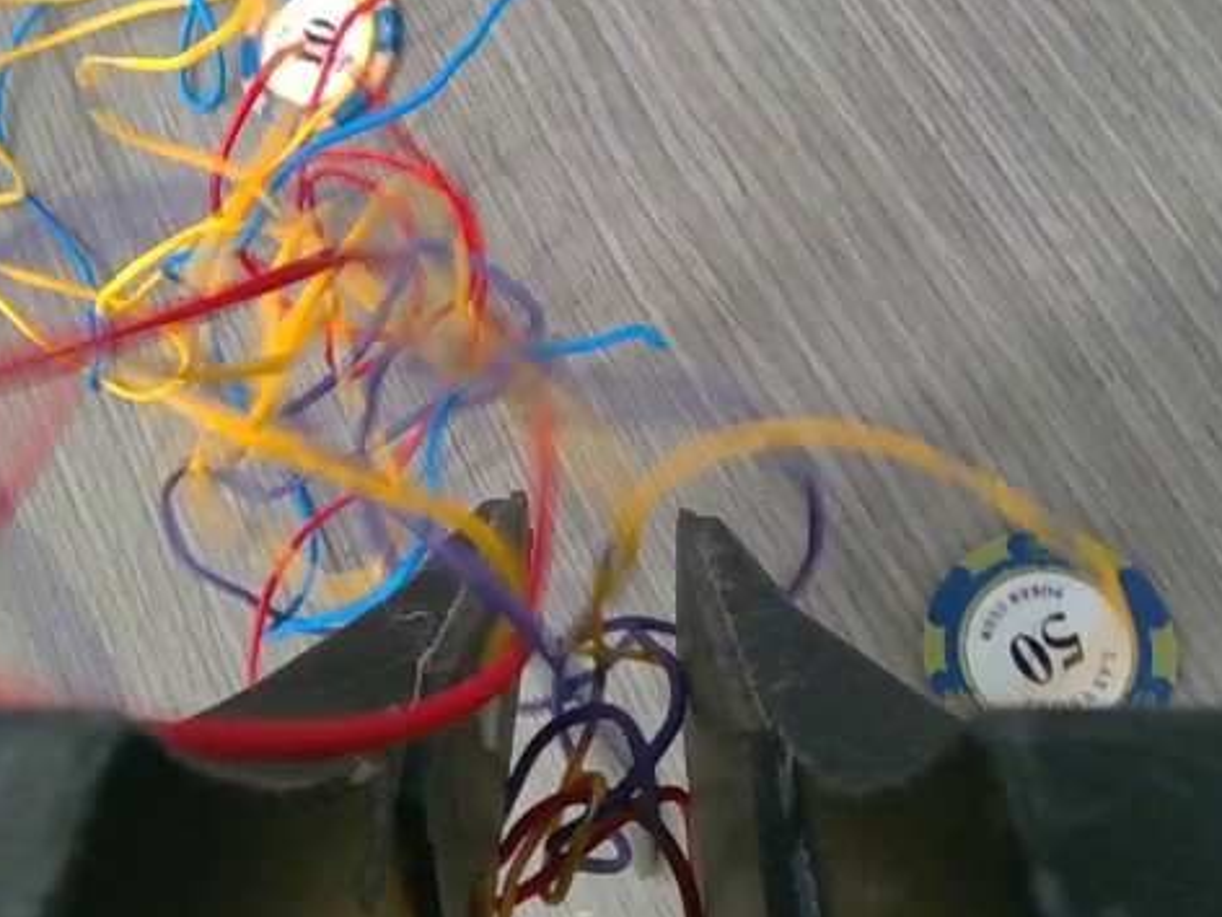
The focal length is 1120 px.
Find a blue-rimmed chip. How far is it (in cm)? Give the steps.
Position in the image: (1036, 643)
Endpoints: (928, 620), (1168, 620)
Size in the image = 1168 - 928 = 240 px
True size ≈ 3.8 cm
Depth = focal length × true size / size in the image = 1120 × 3.8 / 240 = 17.7 cm
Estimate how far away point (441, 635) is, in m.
0.098
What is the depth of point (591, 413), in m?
0.220
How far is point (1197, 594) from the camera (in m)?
0.183
